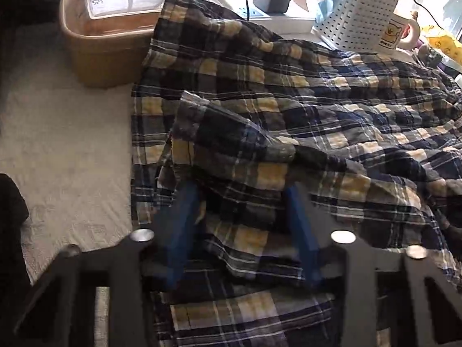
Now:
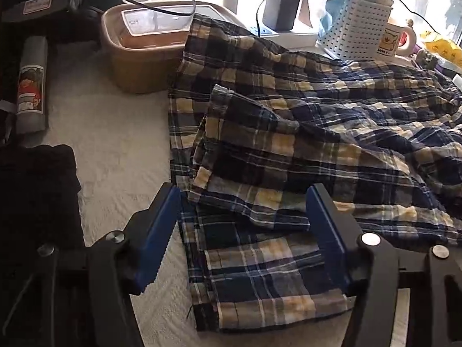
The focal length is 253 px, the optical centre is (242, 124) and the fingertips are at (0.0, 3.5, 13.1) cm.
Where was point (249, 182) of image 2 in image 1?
[228, 219]
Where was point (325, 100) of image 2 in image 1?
[322, 99]
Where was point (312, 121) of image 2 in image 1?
[307, 129]
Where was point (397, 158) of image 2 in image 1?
[409, 190]
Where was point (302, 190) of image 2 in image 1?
[291, 230]
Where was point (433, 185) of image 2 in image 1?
[441, 221]
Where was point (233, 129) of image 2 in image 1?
[207, 157]
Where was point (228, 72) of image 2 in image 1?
[208, 64]
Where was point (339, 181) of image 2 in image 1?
[341, 221]
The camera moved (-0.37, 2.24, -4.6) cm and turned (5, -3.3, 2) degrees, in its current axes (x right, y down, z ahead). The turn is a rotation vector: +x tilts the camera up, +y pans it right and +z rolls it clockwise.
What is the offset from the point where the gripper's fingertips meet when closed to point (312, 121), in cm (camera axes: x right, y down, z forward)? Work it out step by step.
Same point in image 1: (307, 129)
Lens distortion: small
With the camera's turn undone = (307, 129) rotated by (-5, 3.3, -2) degrees = (324, 149)
Disparity in y = 149 - 121 = 28 px
Pixels from centre = 149 - 124 = 25 px
Depth = (focal length * move down - pixels from centre * move ahead) / disparity = (253 * 2.24 - 25 * (-4.6)) / 28 = (566.72 - (-115)) / 28 = 681.72 / 28 = 24.3 cm
Right of the camera ≈ 6.9 cm
Down from the camera ≈ -0.2 cm
From the fingertips = (right, down, depth) - fingertips = (6.9, -0.2, 24.3) - (0.0, 3.5, 13.1) = (6.9, -3.7, 11.2) cm
Between the fingers? no
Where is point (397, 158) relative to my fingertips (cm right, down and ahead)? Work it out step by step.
Same point in image 1: (409, 190)
Lens distortion: too large to triangulate
Depth ≈ 16.4 cm
Right of the camera ≈ 11.7 cm
Down from the camera ≈ 2.6 cm
From the fingertips = (right, down, depth) - fingertips = (11.7, 2.6, 16.4) - (0.0, 3.5, 13.1) = (11.7, -0.9, 3.3) cm
Between the fingers? no
